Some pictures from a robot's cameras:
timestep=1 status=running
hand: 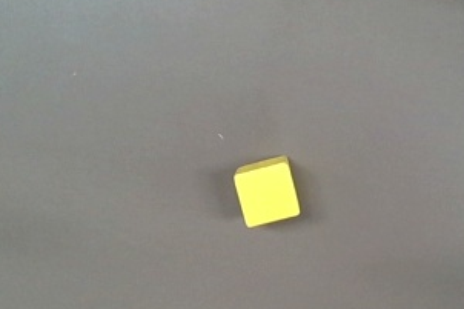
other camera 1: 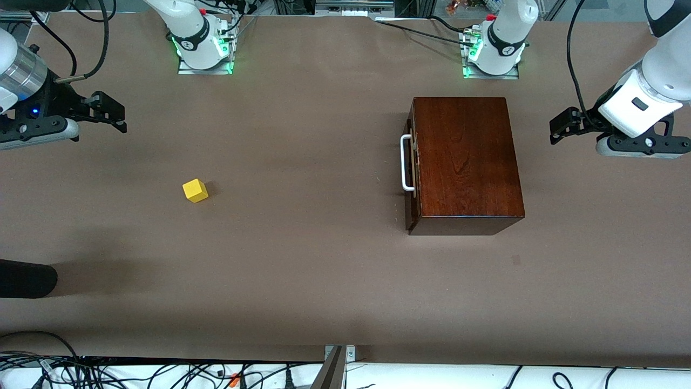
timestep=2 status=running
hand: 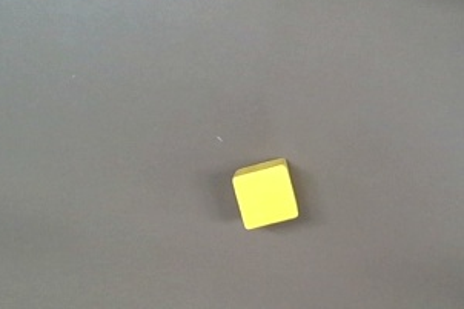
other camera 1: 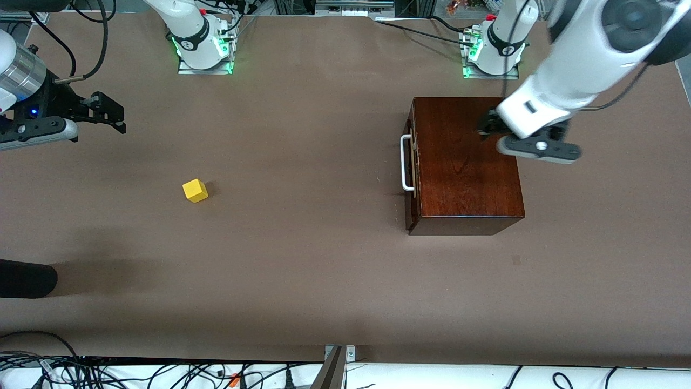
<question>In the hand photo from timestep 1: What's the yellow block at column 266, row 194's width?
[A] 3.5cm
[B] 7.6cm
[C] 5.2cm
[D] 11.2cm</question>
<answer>[C]</answer>
